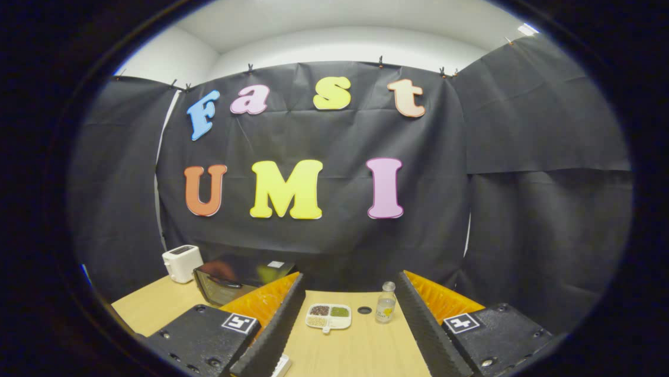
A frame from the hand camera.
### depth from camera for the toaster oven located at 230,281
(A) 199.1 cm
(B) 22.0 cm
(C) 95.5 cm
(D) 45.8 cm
(D)

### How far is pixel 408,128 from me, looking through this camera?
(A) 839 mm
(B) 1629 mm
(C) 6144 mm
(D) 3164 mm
(A)

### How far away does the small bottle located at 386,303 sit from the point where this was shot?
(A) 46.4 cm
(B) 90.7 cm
(A)

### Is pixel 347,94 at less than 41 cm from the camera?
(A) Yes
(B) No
(B)

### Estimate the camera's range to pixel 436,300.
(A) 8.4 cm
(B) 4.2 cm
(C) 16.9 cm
(A)

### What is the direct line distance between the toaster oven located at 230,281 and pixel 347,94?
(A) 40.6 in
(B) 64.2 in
(A)

